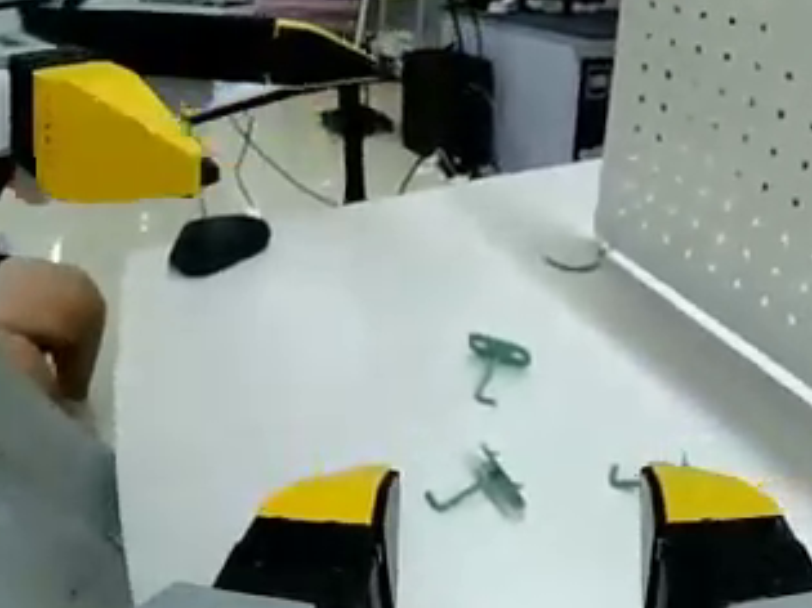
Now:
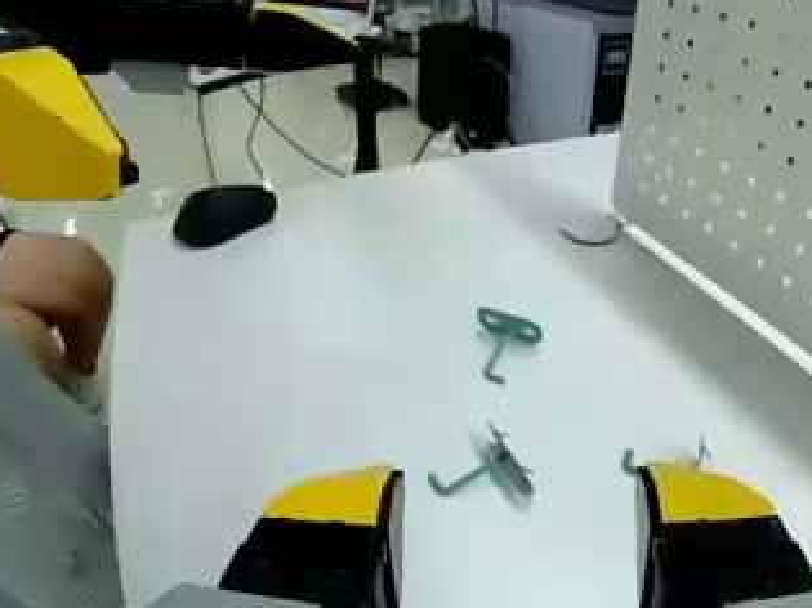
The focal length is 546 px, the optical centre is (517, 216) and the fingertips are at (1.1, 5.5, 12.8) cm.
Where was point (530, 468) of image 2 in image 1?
[522, 484]
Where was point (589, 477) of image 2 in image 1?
[580, 492]
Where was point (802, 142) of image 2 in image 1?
[777, 169]
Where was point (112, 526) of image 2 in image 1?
[121, 548]
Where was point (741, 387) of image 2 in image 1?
[722, 404]
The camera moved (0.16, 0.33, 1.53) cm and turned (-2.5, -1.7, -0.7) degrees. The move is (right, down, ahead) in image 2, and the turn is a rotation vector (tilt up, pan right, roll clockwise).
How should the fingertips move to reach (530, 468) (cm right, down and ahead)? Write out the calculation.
Match in image 1: (522, 484)
Lens distortion: too large to triangulate
Depth by eye ≈ 25.7 cm
Right of the camera ≈ 0.7 cm
Down from the camera ≈ 12.9 cm
From the fingertips = (right, down, depth) − fingertips = (0.7, 12.9, 25.7) − (1.1, 5.5, 12.8) = (-0.4, 7.4, 12.9) cm
Between the fingers? no
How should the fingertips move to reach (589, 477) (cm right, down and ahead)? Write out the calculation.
Match in image 1: (580, 492)
Lens distortion: too large to triangulate
Depth by eye ≈ 25.3 cm
Right of the camera ≈ 3.6 cm
Down from the camera ≈ 13.3 cm
From the fingertips = (right, down, depth) − fingertips = (3.6, 13.3, 25.3) − (1.1, 5.5, 12.8) = (2.5, 7.8, 12.5) cm
Between the fingers? no
